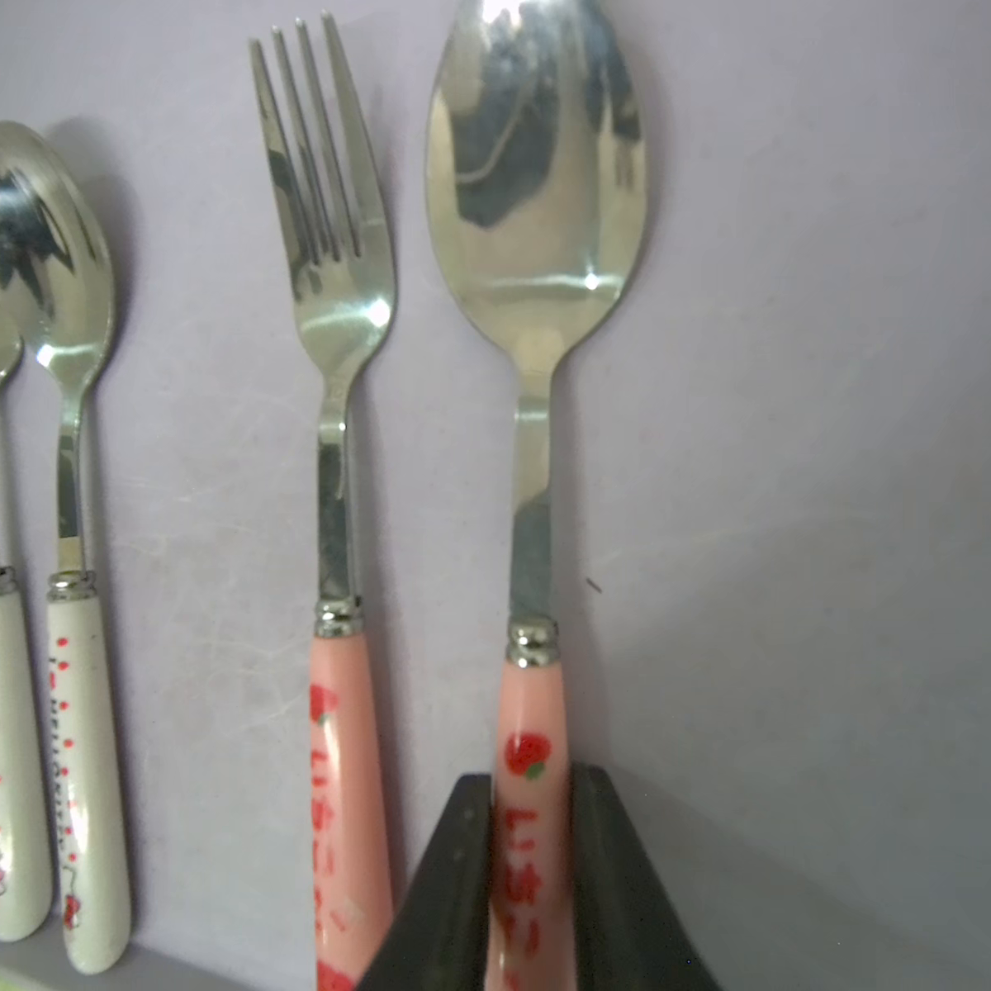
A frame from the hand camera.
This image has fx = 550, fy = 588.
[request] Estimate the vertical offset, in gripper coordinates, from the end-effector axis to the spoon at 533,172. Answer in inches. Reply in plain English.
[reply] The up/down move of the end effector in its own frame that lines it up with the spoon at 533,172 is 3.6 inches up.
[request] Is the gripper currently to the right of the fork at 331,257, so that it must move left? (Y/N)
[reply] Y
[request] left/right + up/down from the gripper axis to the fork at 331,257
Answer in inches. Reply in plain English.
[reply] The sideways and vertical offset from the gripper's axis to the fork at 331,257 is 1.5 inches left and 3.0 inches up.
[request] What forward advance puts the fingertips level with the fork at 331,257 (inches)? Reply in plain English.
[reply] The fork at 331,257 lies ahead of the gripper tips, along the gripper axis, by 2.0 inches.
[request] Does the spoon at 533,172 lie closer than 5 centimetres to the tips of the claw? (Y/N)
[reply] N
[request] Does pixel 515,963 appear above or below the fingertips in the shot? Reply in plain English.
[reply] Pixel 515,963 appears below the fingertips in the shot.
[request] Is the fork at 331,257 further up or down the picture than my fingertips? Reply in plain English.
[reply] The fork at 331,257 is further up in the picture.
